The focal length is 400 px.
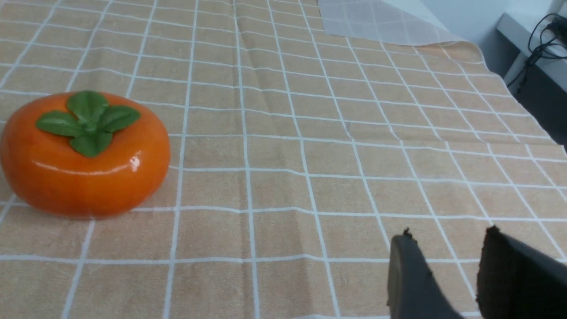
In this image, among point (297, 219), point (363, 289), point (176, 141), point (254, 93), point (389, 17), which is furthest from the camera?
point (389, 17)

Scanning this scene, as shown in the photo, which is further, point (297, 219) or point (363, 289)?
point (297, 219)

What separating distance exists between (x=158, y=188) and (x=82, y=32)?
24.8 cm

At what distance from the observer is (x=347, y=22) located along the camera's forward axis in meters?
0.556

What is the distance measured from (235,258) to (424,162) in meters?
0.194

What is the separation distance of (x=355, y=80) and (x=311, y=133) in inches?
4.80

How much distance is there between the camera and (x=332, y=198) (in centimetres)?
29.6

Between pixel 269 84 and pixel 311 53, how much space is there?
9.7 centimetres

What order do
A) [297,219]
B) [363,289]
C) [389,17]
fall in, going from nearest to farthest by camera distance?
[363,289] < [297,219] < [389,17]

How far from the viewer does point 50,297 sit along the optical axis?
20.3 cm

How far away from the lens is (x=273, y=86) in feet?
1.299

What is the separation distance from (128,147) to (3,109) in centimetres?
15.0

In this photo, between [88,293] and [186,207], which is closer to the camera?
[88,293]

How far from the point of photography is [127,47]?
1.299ft

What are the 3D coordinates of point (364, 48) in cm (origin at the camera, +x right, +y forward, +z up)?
(9.1, 50.5, 14.9)

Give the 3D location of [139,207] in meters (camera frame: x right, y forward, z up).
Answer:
(-0.096, 0.255, -0.025)

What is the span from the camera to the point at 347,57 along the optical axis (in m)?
0.478

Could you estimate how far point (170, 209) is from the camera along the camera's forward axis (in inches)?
10.20

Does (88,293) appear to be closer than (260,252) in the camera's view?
Yes

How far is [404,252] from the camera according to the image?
9.9cm

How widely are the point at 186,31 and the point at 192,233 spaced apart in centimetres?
28.1

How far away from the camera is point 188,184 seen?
0.278 meters

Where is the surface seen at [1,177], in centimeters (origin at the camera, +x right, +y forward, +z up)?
(-18.0, 25.0, -0.6)
